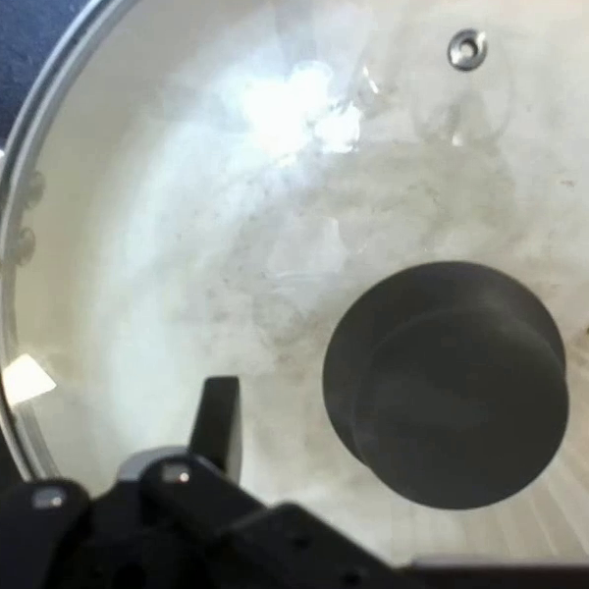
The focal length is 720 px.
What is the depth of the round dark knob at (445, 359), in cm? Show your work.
Real size ≈ 6.5 cm
Edges: (445, 262), (445, 508)
Size in the image = 508 − 262 = 246 px
Distance = focal length × real size / size in the image = 720 × 6.5 / 246 = 19.0 cm
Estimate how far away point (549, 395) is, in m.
0.18
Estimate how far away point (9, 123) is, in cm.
28.1
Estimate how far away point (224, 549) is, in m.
0.09
